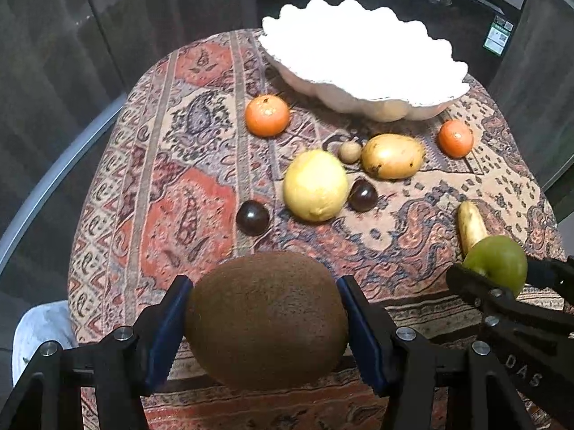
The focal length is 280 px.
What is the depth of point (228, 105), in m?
0.320
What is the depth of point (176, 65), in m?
0.384
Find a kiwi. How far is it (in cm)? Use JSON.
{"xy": [265, 320], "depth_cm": 8.3}
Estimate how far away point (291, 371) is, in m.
0.080
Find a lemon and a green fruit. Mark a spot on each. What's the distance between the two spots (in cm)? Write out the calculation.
Lemon: pixel (315, 187), depth ≈ 20.7 cm
Green fruit: pixel (496, 257), depth ≈ 11.7 cm
Difference in the image plane ≈ 10.8 cm
Depth difference = 20.7 - 11.7 = 9.0 cm
Total distance = √(difference in the image plane² + depth difference²) = √(10.8² + 9.0²) = 14.1 cm
